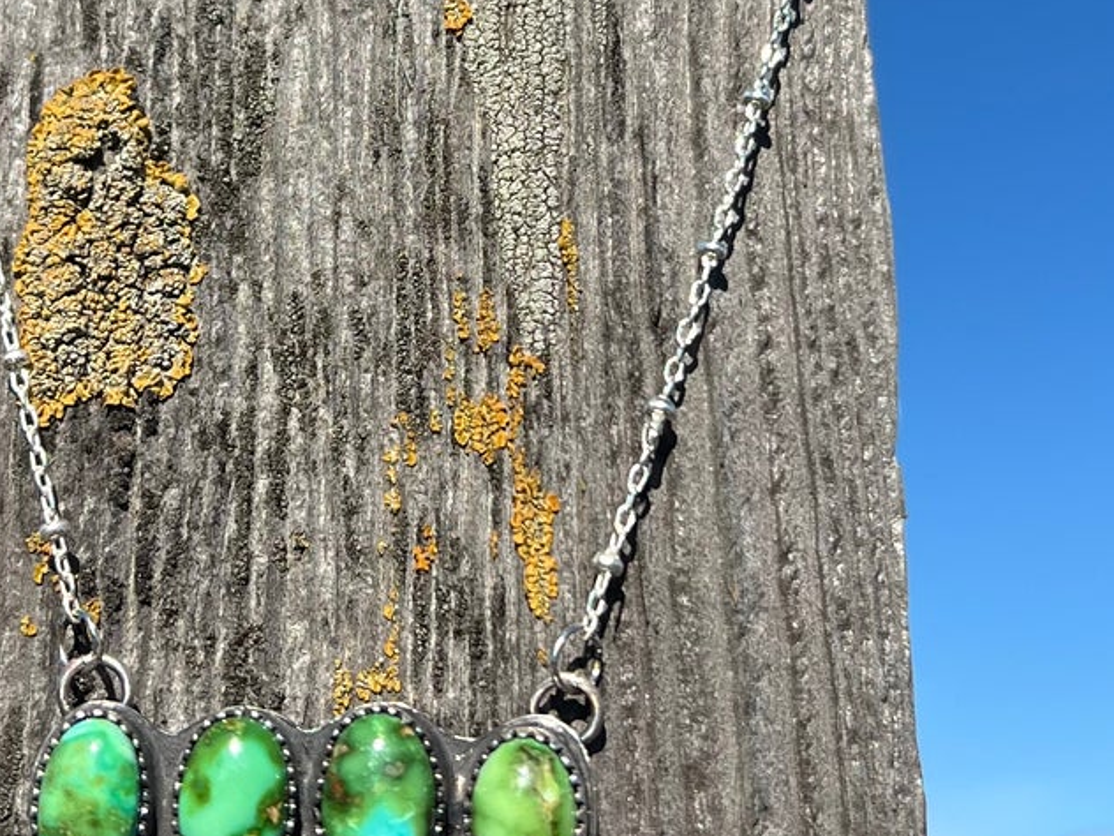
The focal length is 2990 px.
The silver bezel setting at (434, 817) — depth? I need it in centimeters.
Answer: 21.8
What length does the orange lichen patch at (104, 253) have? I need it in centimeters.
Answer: 2.7
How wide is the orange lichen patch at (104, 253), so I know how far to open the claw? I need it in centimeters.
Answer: 1.4
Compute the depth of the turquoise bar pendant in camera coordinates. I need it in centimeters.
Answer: 21.9
